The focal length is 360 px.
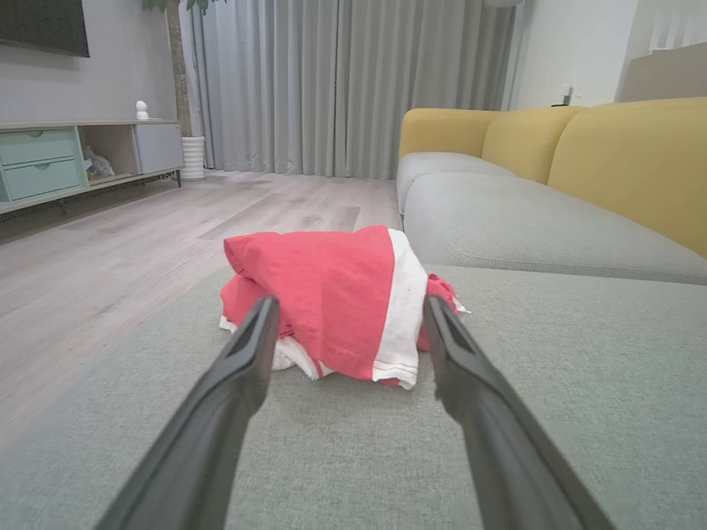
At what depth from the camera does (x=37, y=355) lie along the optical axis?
2.916 feet

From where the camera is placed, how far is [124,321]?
1056mm

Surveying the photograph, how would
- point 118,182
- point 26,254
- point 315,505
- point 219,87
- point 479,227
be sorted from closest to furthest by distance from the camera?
point 315,505 < point 479,227 < point 26,254 < point 118,182 < point 219,87

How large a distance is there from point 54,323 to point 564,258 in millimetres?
1344

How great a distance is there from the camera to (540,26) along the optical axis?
2.611 metres

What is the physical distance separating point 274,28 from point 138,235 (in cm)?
263.2

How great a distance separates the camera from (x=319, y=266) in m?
0.272

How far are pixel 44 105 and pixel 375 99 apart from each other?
2586mm

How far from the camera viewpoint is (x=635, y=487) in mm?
192

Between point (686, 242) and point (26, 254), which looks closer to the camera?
point (686, 242)

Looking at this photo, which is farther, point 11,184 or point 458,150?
point 458,150

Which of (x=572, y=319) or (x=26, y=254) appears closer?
(x=572, y=319)

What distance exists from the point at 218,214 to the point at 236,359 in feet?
7.311

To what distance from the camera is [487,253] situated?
0.683 metres

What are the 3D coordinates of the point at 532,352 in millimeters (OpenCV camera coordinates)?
(151, 74, 299)

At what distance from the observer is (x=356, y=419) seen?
233 millimetres

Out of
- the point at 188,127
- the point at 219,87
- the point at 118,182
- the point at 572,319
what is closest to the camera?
the point at 572,319

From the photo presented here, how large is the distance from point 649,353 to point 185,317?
43.7cm

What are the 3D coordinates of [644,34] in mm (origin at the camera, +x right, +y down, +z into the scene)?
(1268, -1009, 1539)

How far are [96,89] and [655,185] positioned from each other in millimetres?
3037

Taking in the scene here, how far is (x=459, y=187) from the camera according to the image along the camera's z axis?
1.194 meters

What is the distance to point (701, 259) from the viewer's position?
693 millimetres

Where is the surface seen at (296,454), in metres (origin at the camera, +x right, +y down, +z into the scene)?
(-0.034, 0.115, 0.210)
